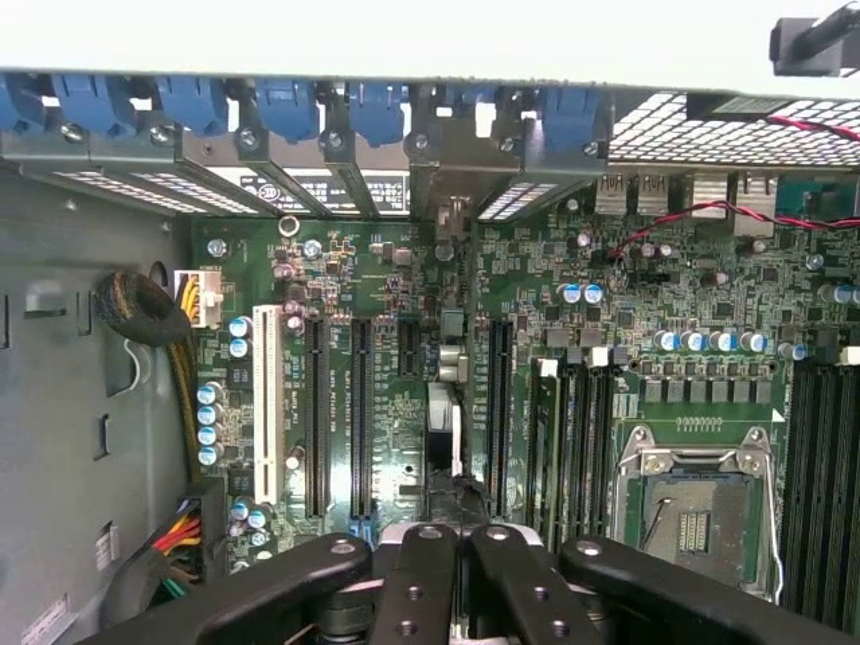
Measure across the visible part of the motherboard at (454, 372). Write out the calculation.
Real size ≈ 27.4 cm
Opposite edges: (198, 359), (791, 391)
Size in the image = sqrt((791 - 198)^2 + (391 - 359)^2) = 594 px
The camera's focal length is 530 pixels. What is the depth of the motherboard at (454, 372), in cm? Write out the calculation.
Distance = focal length * real size / size in the image = 530 * 27.4 / 594 = 24.4 cm
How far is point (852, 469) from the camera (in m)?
0.249
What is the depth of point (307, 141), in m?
0.125
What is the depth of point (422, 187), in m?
0.157
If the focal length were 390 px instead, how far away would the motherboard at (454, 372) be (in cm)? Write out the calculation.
Distance = focal length * real size / size in the image = 390 * 27.4 / 594 = 18.0 cm
